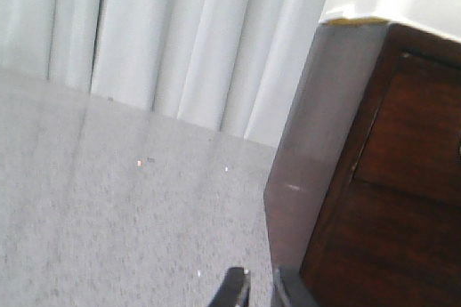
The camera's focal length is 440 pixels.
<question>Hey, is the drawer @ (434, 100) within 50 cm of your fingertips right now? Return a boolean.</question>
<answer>true</answer>
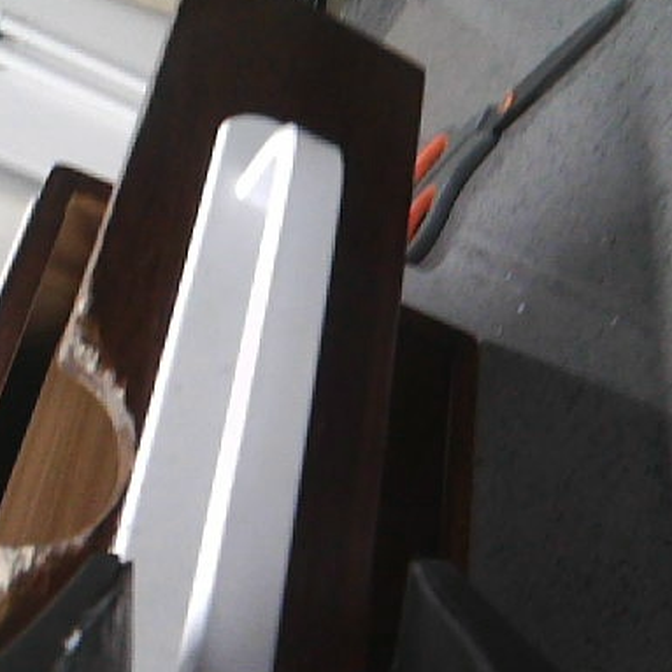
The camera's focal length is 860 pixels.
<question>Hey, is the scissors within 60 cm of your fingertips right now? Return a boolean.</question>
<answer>true</answer>
